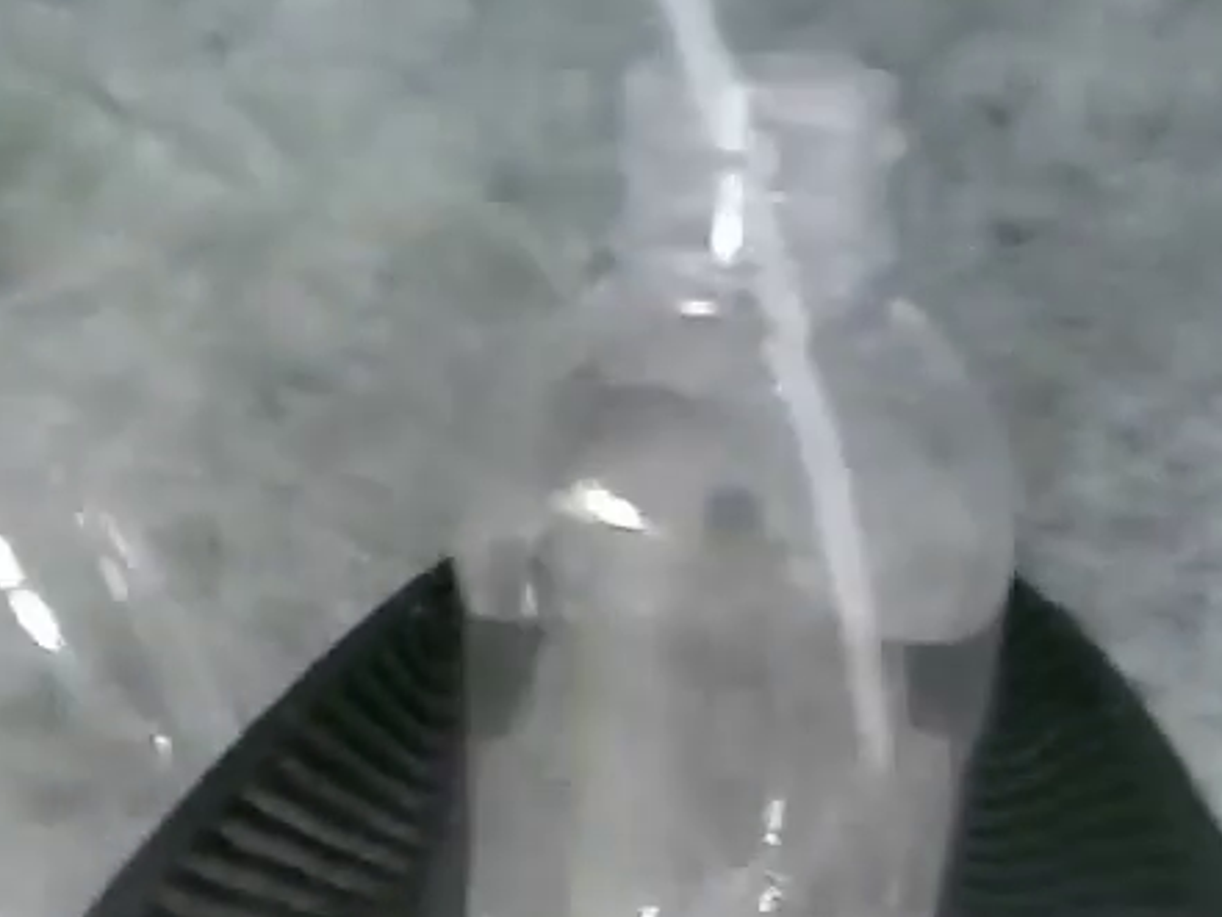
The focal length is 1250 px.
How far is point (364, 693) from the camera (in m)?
0.10
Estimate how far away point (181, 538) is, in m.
0.12
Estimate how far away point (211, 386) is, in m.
0.11
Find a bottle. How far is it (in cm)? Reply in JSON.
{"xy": [627, 718], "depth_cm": 12.5}
